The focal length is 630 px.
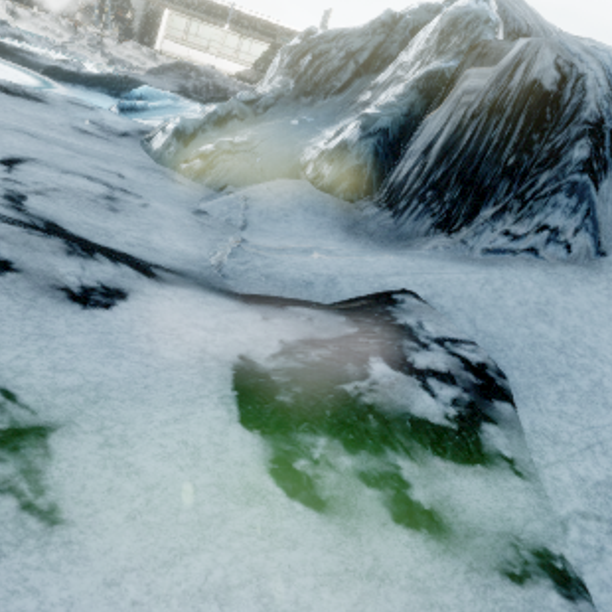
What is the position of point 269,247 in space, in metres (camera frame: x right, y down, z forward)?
(-0.41, -0.65, 6.72)

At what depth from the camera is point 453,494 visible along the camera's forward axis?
3.13m

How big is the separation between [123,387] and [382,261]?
143 inches

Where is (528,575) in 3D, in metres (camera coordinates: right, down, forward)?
(0.92, 1.10, 2.83)

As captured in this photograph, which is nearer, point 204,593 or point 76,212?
point 204,593

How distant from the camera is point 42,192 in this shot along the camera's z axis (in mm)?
5911

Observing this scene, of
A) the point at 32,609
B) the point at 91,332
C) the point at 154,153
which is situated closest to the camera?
the point at 32,609

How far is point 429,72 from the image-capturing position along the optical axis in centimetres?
865

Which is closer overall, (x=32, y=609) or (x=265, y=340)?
(x=32, y=609)

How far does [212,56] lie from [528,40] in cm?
3723

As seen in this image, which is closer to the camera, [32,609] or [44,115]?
[32,609]

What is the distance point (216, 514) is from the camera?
2.59 metres

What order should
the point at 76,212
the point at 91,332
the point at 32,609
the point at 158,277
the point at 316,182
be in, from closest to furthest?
the point at 32,609
the point at 91,332
the point at 158,277
the point at 76,212
the point at 316,182

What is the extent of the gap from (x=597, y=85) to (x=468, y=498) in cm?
527

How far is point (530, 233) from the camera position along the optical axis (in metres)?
6.23

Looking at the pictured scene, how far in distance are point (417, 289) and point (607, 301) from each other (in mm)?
1498

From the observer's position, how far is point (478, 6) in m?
9.70

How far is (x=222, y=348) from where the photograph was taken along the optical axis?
3.74 metres

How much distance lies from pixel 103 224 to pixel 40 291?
99.5 inches

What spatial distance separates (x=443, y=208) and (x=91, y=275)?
14.7 ft

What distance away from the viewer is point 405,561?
269cm

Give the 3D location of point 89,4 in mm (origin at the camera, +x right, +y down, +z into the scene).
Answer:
(-16680, -23260, 45559)

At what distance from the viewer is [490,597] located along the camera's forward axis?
2.67 meters
